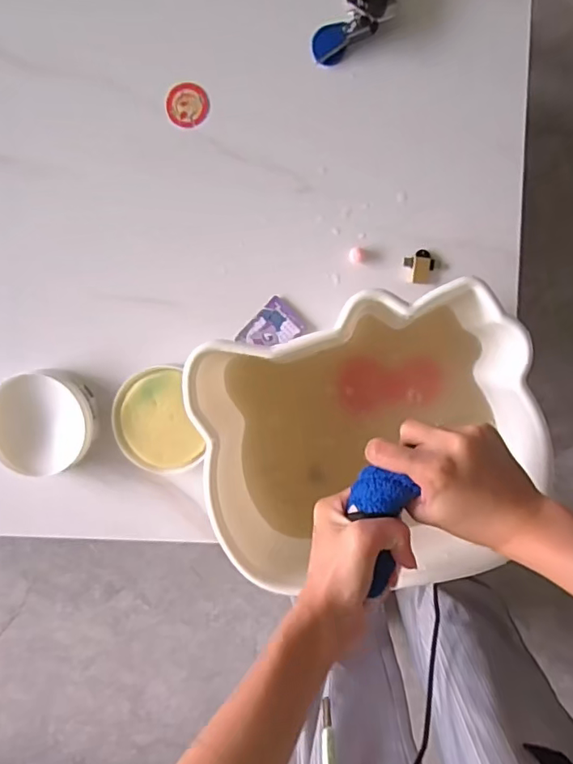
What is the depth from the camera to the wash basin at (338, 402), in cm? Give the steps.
Opposite edges: (203, 485), (545, 418)
True span across the view ≈ 30.6 cm
Apparent span = √((545 - 203)² + (485 - 418)²) = 349 px
Focal length ≈ 530 px
Distance from the camera = focal length · true span / apparent span = 530 · 30.6 / 349 = 46.5 cm
